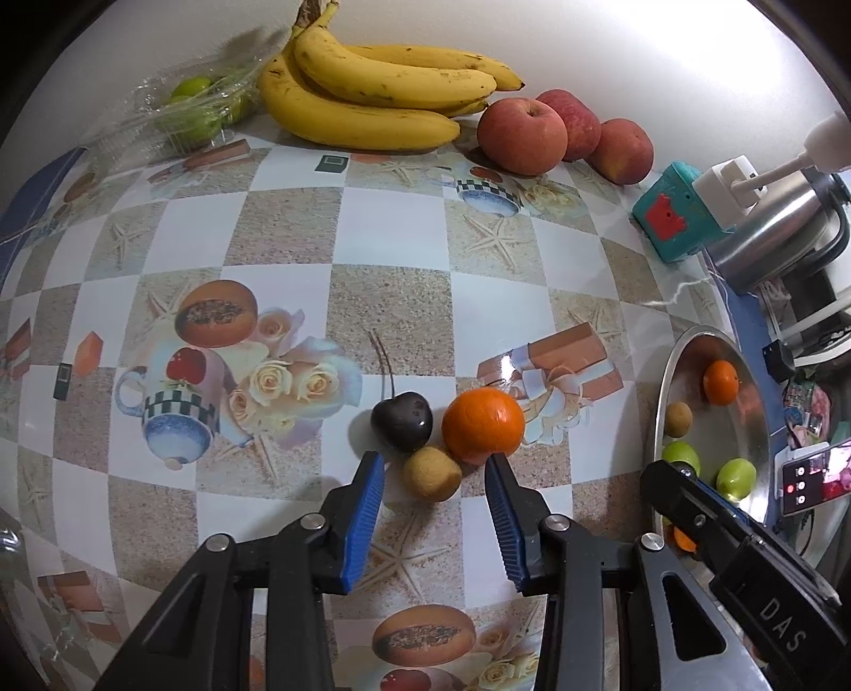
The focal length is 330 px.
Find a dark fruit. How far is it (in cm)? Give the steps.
Pixel: (403, 421)
Opposite edges: (376, 434), (432, 413)
Apparent span = √((432 - 376)² + (434 - 413)²) = 60 px
True span ≈ 2.6 cm
Depth = focal length × true span / apparent span = 330 × 2.6 / 60 = 14.3 cm
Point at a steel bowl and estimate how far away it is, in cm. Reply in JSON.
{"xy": [701, 348], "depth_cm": 20.5}
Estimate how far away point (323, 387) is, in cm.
15.2
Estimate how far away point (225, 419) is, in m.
0.136
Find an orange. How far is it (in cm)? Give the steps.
Pixel: (483, 423)
Opposite edges: (443, 438), (521, 411)
Apparent span = √((521 - 443)² + (438 - 411)²) = 83 px
True span ≈ 3.6 cm
Depth = focal length × true span / apparent span = 330 × 3.6 / 83 = 14.3 cm
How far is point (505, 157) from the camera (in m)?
0.208
